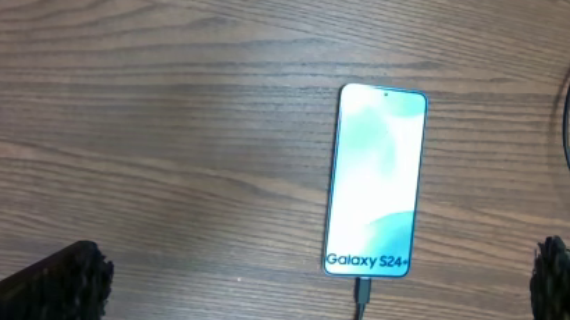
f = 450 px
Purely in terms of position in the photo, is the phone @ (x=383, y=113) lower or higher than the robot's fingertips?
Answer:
higher
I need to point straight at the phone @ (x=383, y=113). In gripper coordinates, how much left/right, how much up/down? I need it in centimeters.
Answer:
right by 4.7 cm, down by 9.8 cm
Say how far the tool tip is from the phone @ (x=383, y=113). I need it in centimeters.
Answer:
approx 28.7 cm
